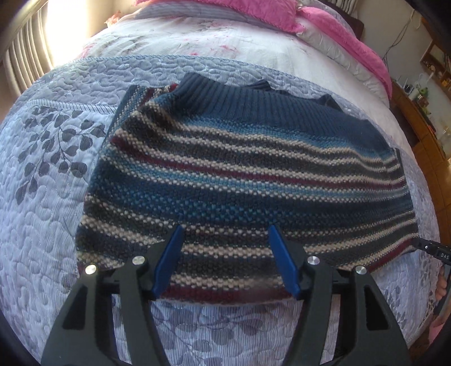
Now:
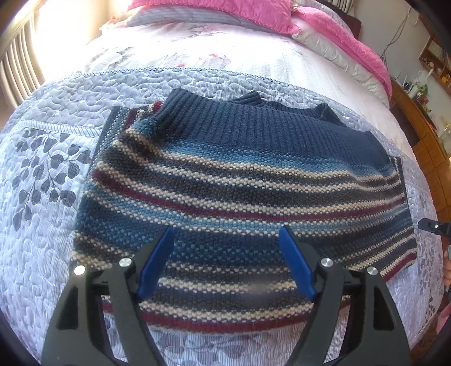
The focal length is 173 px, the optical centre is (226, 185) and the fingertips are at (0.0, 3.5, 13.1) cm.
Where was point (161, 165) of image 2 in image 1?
[179, 136]
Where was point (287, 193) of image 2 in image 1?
[299, 160]
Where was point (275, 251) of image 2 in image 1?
[293, 213]
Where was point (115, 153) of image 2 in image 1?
[134, 122]
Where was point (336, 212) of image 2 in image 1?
[342, 182]
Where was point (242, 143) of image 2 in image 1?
[254, 119]
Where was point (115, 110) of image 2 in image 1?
[132, 88]
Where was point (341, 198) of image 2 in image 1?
[345, 170]
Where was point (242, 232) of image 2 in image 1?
[262, 193]
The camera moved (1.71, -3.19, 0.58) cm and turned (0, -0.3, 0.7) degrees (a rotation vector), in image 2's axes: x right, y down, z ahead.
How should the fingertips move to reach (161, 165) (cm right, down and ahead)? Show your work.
Match in image 1: (179, 136)
Lens distortion: too large to triangulate
Estimated depth ≈ 16.5 cm
Right of the camera ≈ -6.5 cm
Down from the camera ≈ -2.0 cm
From the fingertips = (right, down, depth) - fingertips = (-6.5, -2.0, 16.5) - (0.0, 3.5, 13.1) = (-6.5, -5.5, 3.4) cm
Would closing now pinch that exact spot? no
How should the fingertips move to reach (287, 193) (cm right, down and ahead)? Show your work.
Match in image 1: (299, 160)
Lens distortion: small
Corrected for the turn = (299, 160) rotated by (0, 0.3, -0.7) degrees = (300, 159)
Disparity in y = 159 - 193 = -34 px
Pixels from centre = 159 - 185 = -26 px
Depth = (focal length × move down - pixels from centre × move ahead) / disparity = (173 × (-3.19) - (-26) × 0.58) / (-34) = (-551.87 - (-15.08)) / (-34) = -536.79 / (-34) = 15.8 cm
Right of the camera ≈ 5.8 cm
Down from the camera ≈ 0.7 cm
From the fingertips = (right, down, depth) - fingertips = (5.8, 0.7, 15.8) - (0.0, 3.5, 13.1) = (5.8, -2.8, 2.7) cm
Would closing now pinch that exact spot? no
